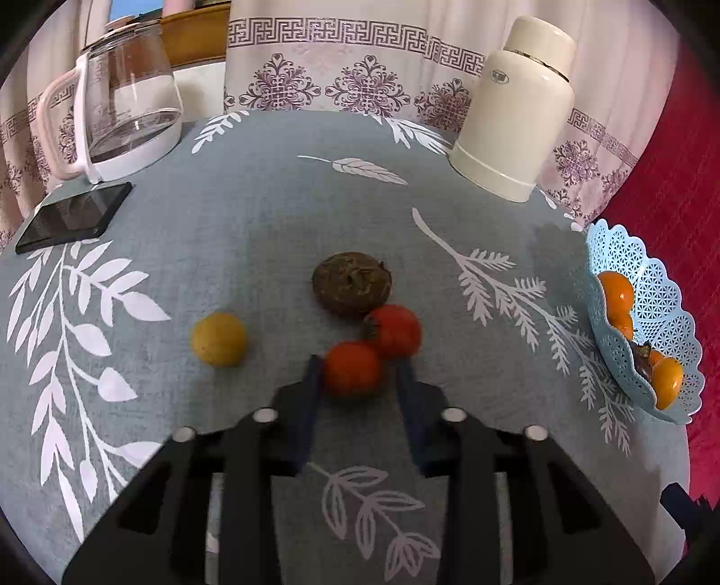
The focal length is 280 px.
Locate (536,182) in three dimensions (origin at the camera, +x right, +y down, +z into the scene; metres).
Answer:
(0.238, -0.148, 0.290)

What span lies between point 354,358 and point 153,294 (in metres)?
0.13

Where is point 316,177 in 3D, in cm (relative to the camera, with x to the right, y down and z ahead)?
(-3.7, -10.4, 22.9)

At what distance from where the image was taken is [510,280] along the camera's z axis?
0.622ft

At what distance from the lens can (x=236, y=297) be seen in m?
0.14

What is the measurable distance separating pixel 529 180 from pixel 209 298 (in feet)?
1.18

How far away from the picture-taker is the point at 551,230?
0.870 feet

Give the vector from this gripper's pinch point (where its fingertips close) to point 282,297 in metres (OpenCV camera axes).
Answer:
(-0.041, -0.033, 0.019)

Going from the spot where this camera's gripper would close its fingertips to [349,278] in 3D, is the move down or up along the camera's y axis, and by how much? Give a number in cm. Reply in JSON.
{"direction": "up", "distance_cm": 4.3}

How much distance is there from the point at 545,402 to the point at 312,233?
0.616 feet

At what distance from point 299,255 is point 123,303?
12.0 cm

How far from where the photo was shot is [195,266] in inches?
5.97

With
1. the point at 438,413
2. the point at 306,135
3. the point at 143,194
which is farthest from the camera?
the point at 306,135

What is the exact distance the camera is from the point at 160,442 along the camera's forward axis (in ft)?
0.29

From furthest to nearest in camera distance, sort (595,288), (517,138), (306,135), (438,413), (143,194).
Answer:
1. (306,135)
2. (517,138)
3. (143,194)
4. (595,288)
5. (438,413)

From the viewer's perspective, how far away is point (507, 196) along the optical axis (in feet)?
0.95

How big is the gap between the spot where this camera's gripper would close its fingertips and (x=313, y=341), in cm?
2.5

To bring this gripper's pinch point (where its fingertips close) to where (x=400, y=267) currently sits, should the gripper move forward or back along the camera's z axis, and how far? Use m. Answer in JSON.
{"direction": "forward", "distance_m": 0.047}

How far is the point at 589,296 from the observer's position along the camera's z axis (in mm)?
160

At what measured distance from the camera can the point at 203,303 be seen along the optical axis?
0.14 m

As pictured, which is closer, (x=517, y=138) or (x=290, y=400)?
(x=290, y=400)

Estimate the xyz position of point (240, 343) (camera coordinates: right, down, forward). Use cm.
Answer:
(-5.3, 2.2, 11.6)

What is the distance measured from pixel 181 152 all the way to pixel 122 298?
216mm

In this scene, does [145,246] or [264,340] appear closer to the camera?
[264,340]

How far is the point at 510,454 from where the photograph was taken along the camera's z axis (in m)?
0.06

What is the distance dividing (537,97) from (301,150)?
0.27 m
